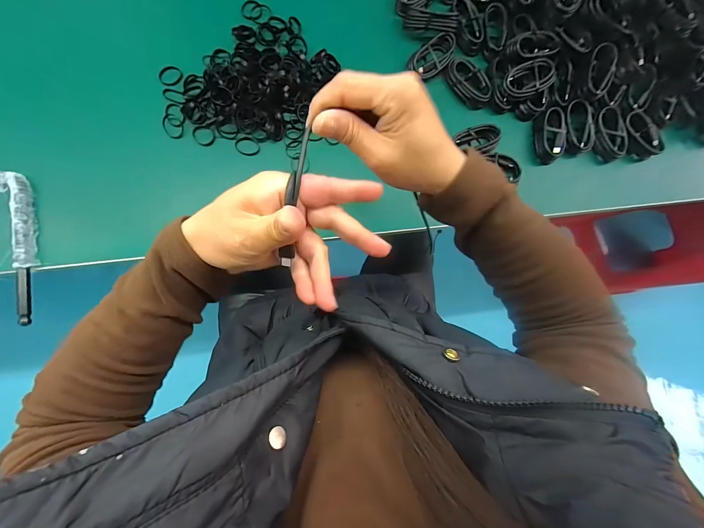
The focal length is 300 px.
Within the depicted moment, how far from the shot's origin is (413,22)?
409 millimetres

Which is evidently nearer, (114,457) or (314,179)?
(114,457)

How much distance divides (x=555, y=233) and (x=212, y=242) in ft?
0.866

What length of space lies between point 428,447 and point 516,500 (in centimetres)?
4.6

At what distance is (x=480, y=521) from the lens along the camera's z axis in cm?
14.7

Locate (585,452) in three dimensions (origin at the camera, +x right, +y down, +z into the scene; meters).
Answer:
(0.113, 0.091, 0.146)

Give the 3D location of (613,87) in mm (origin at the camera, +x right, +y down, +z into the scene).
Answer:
(364, -246, 425)

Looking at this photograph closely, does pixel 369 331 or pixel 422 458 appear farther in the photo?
pixel 369 331

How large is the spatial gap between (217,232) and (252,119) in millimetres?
239

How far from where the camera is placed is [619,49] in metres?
0.394

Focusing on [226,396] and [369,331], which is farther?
[369,331]

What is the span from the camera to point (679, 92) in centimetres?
41.5

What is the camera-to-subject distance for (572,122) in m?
0.415

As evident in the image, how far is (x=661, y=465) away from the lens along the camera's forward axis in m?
0.141

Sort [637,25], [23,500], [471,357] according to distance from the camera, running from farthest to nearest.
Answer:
1. [637,25]
2. [471,357]
3. [23,500]

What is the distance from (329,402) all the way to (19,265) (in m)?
0.389

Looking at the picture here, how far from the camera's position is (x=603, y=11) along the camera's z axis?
1.261ft

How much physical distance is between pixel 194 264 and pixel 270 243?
67 mm

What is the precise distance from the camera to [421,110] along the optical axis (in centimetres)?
20.0

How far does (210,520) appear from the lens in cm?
11.6

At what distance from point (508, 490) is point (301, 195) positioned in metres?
0.202

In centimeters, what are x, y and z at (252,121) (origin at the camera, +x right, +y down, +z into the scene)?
(-12.3, -17.7, 37.8)

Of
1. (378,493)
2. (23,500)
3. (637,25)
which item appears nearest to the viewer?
(23,500)
